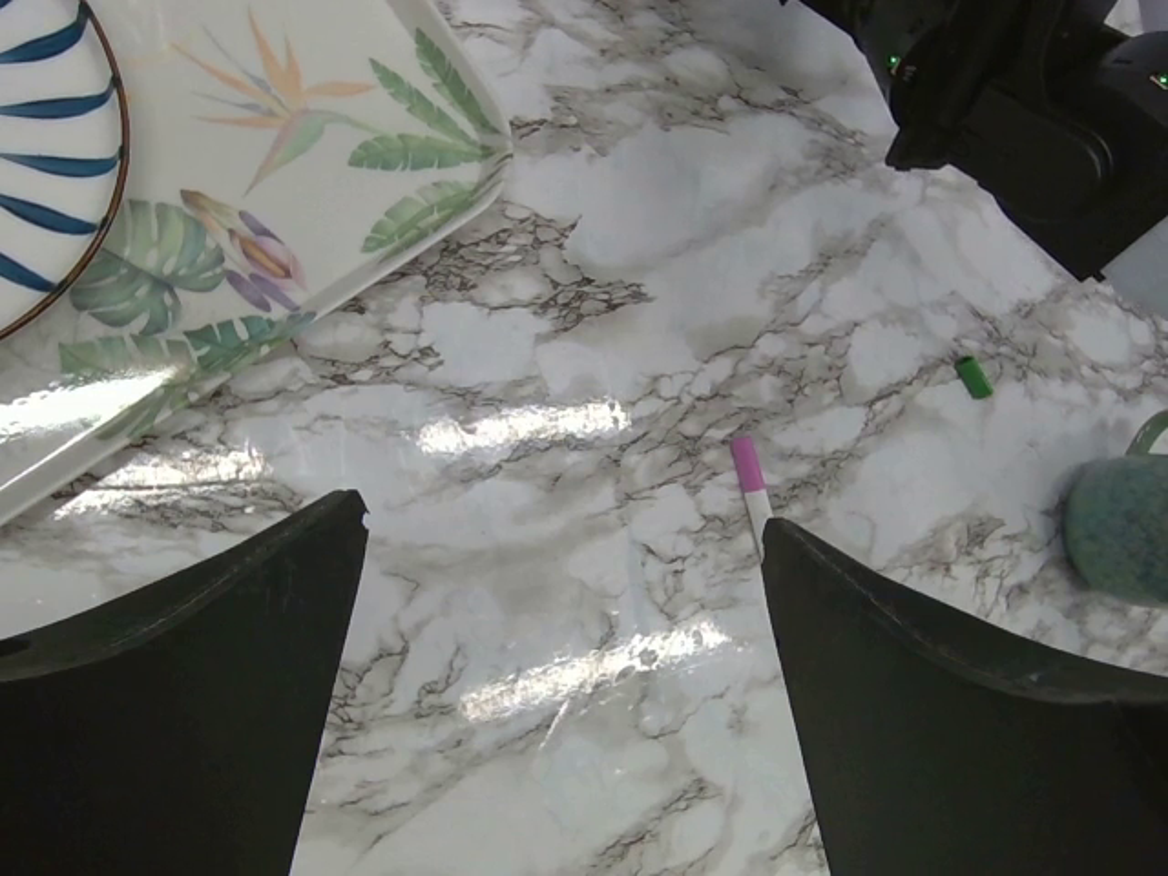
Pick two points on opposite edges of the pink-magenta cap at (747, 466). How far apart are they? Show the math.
True size: about 3.2 cm
Endpoints: (739, 437), (754, 491)
Size in pixels = sqrt((754 - 739)^2 + (491 - 437)^2) = 56 px
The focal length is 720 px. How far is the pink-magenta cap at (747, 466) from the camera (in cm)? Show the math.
Distance = focal length * true size / size in pixels = 720 * 3.2 / 56 = 41.1 cm
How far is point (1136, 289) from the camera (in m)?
0.27
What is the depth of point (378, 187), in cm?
32.8
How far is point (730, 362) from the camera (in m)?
0.41
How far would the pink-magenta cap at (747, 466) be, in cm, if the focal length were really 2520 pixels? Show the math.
Distance = focal length * true size / size in pixels = 2520 * 3.2 / 56 = 144.0 cm
